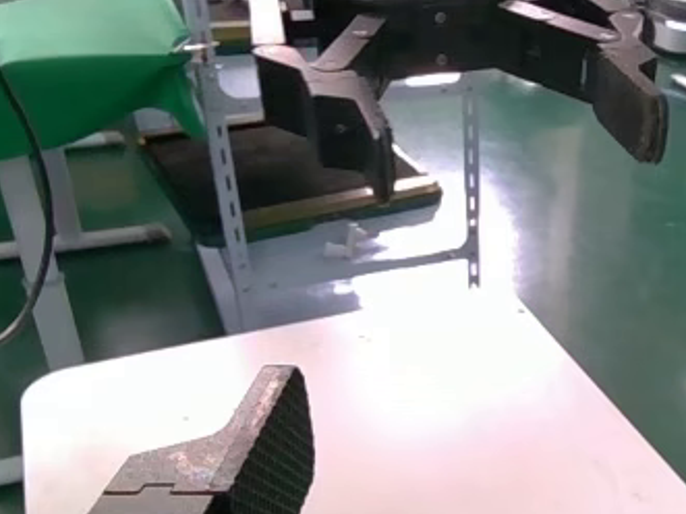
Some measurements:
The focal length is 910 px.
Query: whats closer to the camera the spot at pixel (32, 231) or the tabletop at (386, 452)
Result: tabletop at (386, 452)
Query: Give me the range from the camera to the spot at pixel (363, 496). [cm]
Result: 87.0
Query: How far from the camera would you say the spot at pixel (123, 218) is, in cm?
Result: 275.5
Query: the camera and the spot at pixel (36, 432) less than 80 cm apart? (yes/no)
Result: No.
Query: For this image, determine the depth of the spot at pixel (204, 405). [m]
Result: 1.010
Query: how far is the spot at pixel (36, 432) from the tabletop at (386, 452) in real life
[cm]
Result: 35.7
